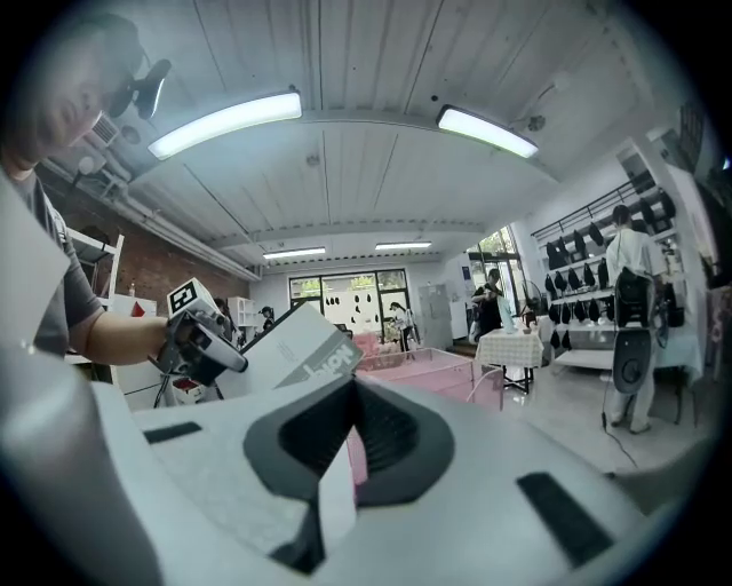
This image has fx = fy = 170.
[request] For this image, determine the depth of the spot at pixel (x=500, y=200). Measure in m. No need to be exact.
[reply] 2.3 metres
[request] Looking at this photo, what's the depth of the spot at pixel (x=207, y=277) (m)? No need to be exact.
[reply] 2.7 metres
[request] Work out how far the spot at pixel (x=455, y=283) is from the camera's viewpoint. Measure in m. No need to be exact.
[reply] 4.6 metres
